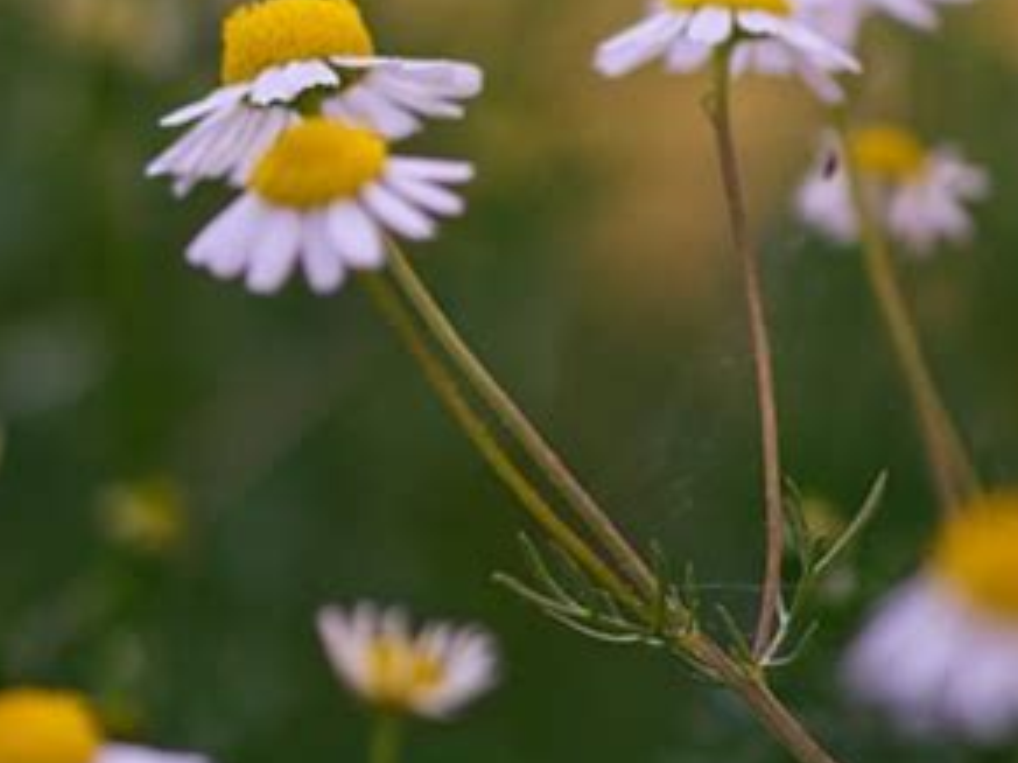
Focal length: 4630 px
<question>Report the longest visible dimension of the thin curved stem located at 757,365. [m] A rough figure will do.</question>
<answer>approximately 0.03 m</answer>
<question>What distance separates the thin curved stem located at 757,365 from the camera (m)? A rough figure will do.</question>
<answer>approximately 0.25 m</answer>
